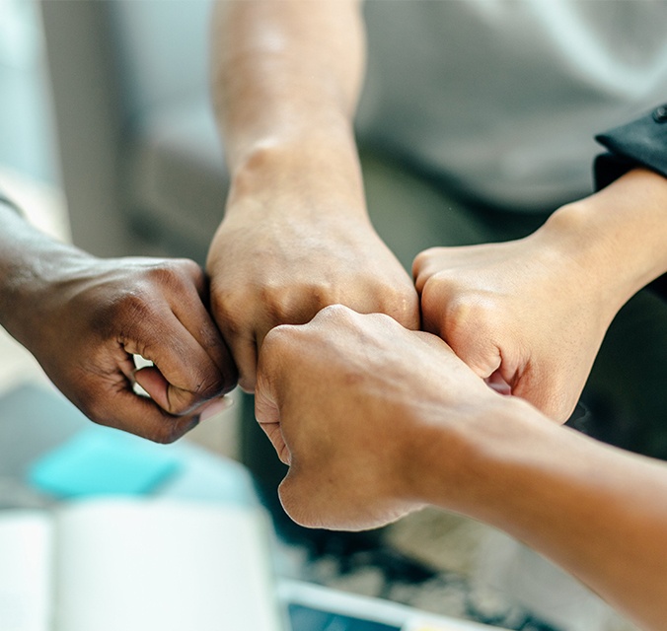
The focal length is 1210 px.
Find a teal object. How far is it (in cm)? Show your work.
Pixel: (103, 465)
Edges: (28, 471), (178, 459)
Span in pixels = sqrt((178 - 28)^2 + (471 - 459)^2) = 150 px
Real span ≈ 9.5 cm
Distance from the camera = focal length * real span / span in pixels = 1210 * 9.5 / 150 = 76.6 cm
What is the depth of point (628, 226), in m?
0.558
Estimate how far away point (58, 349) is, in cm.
52.4
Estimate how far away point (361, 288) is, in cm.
52.8
